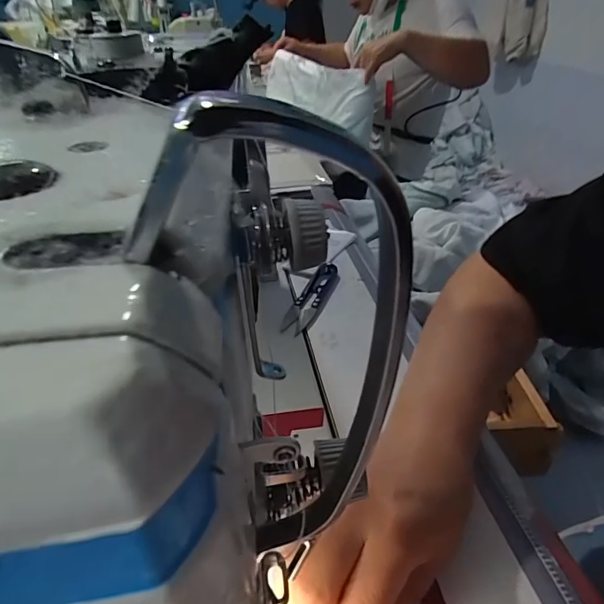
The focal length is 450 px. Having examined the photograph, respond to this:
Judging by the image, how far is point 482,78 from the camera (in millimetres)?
1035

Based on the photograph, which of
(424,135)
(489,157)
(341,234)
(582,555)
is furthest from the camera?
(489,157)

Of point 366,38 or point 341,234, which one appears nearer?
point 341,234

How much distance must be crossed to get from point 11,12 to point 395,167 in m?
1.76

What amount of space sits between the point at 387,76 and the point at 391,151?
0.19 metres

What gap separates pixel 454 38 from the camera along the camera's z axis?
39.88 inches

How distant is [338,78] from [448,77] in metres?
0.27

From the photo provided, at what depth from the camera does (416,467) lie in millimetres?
229

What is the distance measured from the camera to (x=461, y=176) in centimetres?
253.7

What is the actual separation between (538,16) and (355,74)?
1.65 meters

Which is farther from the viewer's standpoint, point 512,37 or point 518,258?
point 512,37

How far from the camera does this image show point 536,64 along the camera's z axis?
2234mm

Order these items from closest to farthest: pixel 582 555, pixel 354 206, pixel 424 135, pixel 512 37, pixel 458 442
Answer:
pixel 458 442, pixel 582 555, pixel 354 206, pixel 424 135, pixel 512 37

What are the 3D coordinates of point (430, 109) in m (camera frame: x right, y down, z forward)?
(0.362, -0.540, 1.242)

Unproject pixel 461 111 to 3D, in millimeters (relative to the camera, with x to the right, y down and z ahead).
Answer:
(933, -1112, 2585)

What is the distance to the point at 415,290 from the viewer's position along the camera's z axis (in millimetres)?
785

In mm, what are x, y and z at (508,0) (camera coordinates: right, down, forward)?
(945, -1375, 2017)

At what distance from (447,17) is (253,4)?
4.606 feet

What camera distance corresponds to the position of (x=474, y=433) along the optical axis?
0.842 feet

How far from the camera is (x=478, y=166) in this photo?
2.58 m

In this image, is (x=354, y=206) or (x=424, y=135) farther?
(x=424, y=135)

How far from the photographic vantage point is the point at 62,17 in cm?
164.1

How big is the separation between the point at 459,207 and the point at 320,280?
61.9 cm
